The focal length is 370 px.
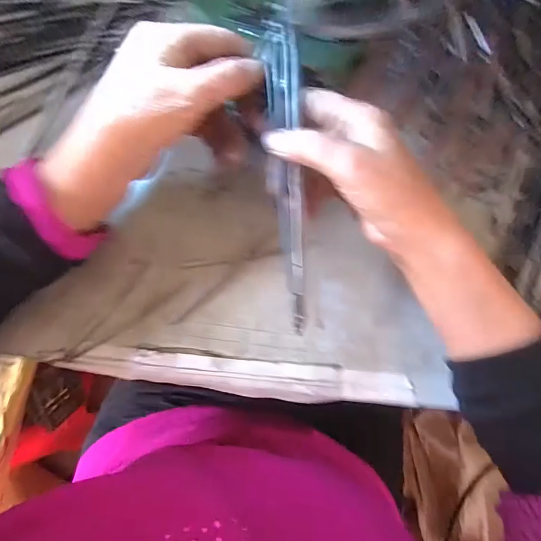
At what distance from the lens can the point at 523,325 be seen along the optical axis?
222 mm

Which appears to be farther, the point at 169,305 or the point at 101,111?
the point at 169,305

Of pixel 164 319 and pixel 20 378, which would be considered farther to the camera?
pixel 20 378

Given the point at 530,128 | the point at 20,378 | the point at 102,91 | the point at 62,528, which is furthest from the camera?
the point at 20,378

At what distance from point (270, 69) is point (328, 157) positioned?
0.07 m

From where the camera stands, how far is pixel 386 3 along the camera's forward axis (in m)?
0.20

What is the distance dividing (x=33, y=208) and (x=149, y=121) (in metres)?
0.08

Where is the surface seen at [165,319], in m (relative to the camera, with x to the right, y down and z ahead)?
(-0.076, 0.035, 0.265)

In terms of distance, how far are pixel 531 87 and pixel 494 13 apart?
69 mm

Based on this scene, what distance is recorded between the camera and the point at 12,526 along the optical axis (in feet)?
0.59

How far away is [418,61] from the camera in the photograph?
0.31 m

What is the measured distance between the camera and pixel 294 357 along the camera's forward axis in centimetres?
27.2

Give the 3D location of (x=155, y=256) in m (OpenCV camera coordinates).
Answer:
(-0.084, -0.010, 0.269)

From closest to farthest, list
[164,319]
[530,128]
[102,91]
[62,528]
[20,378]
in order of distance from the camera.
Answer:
[62,528], [102,91], [164,319], [530,128], [20,378]

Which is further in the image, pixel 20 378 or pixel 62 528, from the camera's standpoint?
pixel 20 378

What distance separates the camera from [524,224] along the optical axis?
290 millimetres

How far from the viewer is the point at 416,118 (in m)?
0.31

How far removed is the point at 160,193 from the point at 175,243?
0.04 m

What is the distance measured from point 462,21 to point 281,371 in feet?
1.06

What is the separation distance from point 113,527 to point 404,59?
0.39m

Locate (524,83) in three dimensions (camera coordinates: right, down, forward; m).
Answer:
(0.211, -0.156, 0.305)

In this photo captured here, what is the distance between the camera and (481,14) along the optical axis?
306mm

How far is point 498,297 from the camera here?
0.22 metres
